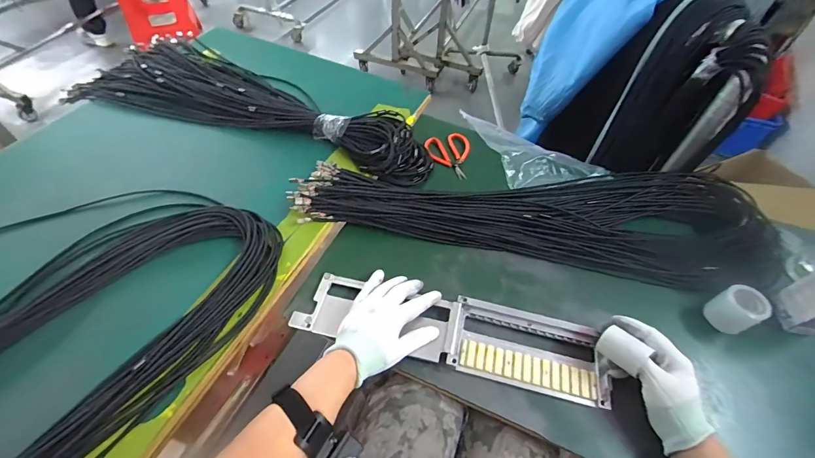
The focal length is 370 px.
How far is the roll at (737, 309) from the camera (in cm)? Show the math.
Endpoints: (712, 326), (762, 293)
Actual size ≈ 8.5 cm
Size in pixels = √((762 − 712)² + (326 − 293)²) = 60 px
Depth = focal length × actual size ÷ size in pixels = 370 × 8.5 ÷ 60 = 52.4 cm
